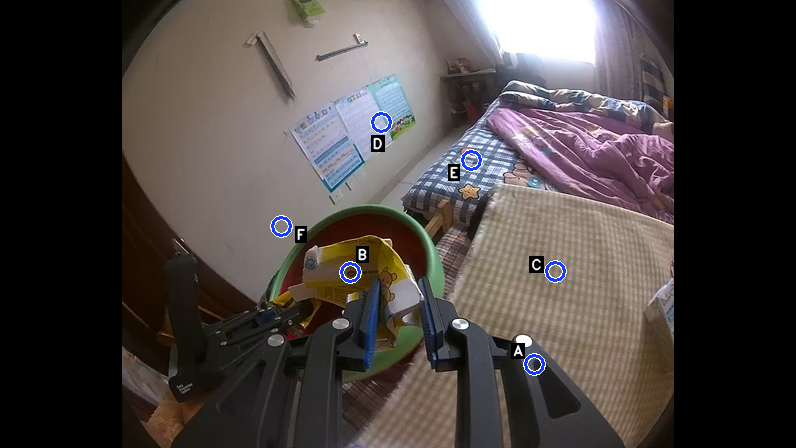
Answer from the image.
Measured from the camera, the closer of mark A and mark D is mark A.
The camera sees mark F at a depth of 50.5 inches.
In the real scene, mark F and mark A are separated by 58.7 inches, point to point.
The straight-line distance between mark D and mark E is 40.7 inches.
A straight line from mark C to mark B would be 9.1 inches long.
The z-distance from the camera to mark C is 7.9 inches.
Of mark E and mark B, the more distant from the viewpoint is mark E.
